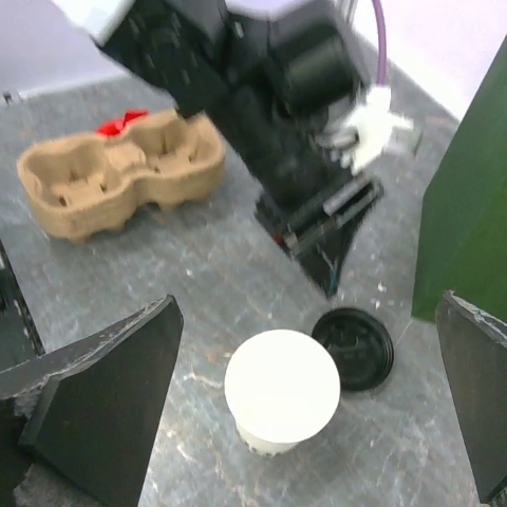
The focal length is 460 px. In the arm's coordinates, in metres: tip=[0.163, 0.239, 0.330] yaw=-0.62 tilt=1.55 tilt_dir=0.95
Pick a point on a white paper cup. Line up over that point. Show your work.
White paper cup: pixel (282, 375)
Spot straight below the gripper: (249, 495)
Offset right in the picture ≈ 0.014 m
Offset up in the picture ≈ 0.068 m
Picture right, in the arm's axes = (cos(yaw), sin(yaw)) = (cos(-0.62), sin(-0.62)) = (0.814, -0.581)
Picture up, in the arm's axes = (-sin(yaw), cos(yaw)) = (0.581, 0.814)
Move = offset right × picture right + offset up × picture up = 0.014 × (0.814, -0.581) + 0.068 × (0.581, 0.814) = (0.051, 0.047) m
New position = tip + move = (0.163, 0.239) + (0.051, 0.047) = (0.214, 0.286) m
Length of the move = √(0.051² + 0.047²) = 0.069 m
Lined up already (within 0.02 m)? 0.069 ≥ 0.02, so no
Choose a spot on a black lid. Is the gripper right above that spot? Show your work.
Black lid: pixel (350, 333)
Spot straight below the gripper: (249, 495)
Offset right in the picture ≈ 0.096 m
Offset up in the picture ≈ 0.163 m
Picture right, in the arm's axes = (cos(yaw), sin(yaw)) = (cos(-0.62), sin(-0.62)) = (0.814, -0.581)
Picture up, in the arm's axes = (-sin(yaw), cos(yaw)) = (0.581, 0.814)
Move = offset right × picture right + offset up × picture up = 0.096 × (0.814, -0.581) + 0.163 × (0.581, 0.814) = (0.173, 0.077) m
New position = tip + move = (0.163, 0.239) + (0.173, 0.077) = (0.336, 0.316) m
Length of the move = √(0.173² + 0.077²) = 0.189 m
Lined up (within 0.02 m)? 0.189 ≥ 0.02, so no
